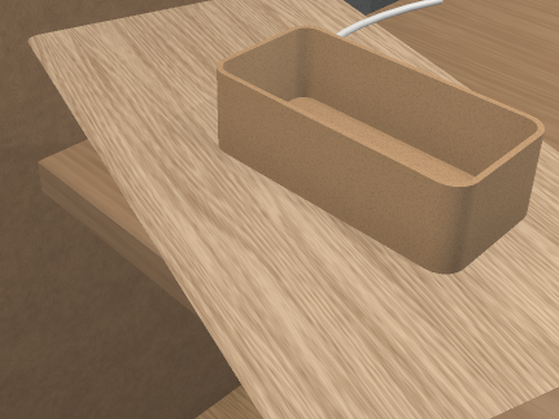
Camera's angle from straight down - 52 degrees
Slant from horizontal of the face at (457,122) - 90 degrees
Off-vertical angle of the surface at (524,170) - 0 degrees
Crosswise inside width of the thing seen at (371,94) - 9.4 centimeters
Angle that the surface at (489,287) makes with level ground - 0 degrees
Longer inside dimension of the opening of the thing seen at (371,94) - 20.1 centimeters
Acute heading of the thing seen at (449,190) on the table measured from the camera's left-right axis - 44 degrees
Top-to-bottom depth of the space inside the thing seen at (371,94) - 6.0 centimeters
